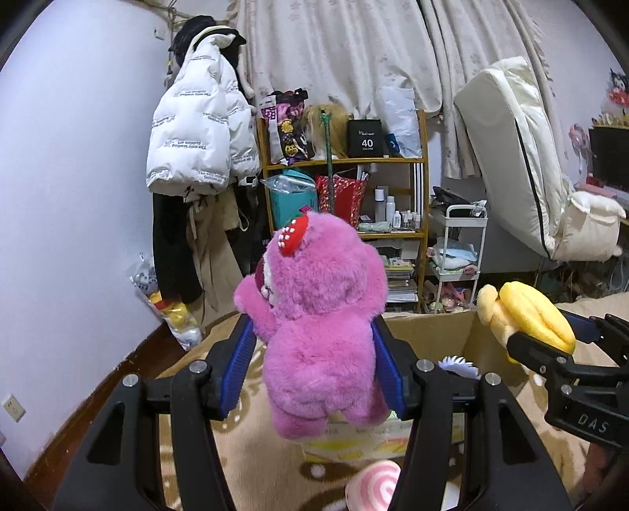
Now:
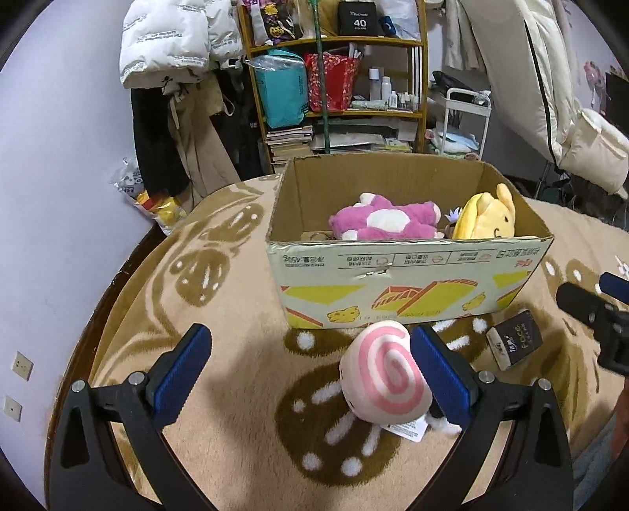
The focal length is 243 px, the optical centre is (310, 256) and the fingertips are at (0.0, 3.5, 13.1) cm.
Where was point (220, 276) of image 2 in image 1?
[241, 410]
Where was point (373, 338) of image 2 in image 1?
[373, 473]
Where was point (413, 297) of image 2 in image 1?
[404, 442]
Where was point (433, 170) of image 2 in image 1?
[430, 325]
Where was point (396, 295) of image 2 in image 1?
[391, 443]
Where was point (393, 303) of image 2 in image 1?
[389, 447]
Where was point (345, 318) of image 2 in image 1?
[351, 457]
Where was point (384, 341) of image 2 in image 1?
[381, 475]
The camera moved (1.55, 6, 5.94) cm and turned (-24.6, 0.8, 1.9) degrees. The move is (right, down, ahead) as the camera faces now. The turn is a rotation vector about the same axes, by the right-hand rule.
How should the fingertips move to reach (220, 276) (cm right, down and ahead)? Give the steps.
Match in image 1: (241, 410)
Lens distortion: too large to triangulate
Depth ≈ 29.2 cm
Right of the camera ≈ -11.3 cm
Down from the camera ≈ 2.5 cm
From the fingertips = (right, down, depth) - fingertips = (-11.3, 2.5, 29.2) - (0.0, 3.5, 13.1) = (-11.3, -1.0, 16.1) cm
Between the fingers? no
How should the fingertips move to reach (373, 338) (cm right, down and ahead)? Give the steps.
Match in image 1: (373, 473)
Lens distortion: too large to triangulate
Depth ≈ 15.9 cm
Right of the camera ≈ 4.4 cm
Down from the camera ≈ 5.7 cm
From the fingertips = (right, down, depth) - fingertips = (4.4, 5.7, 15.9) - (0.0, 3.5, 13.1) = (4.4, 2.2, 2.8) cm
Between the fingers? no
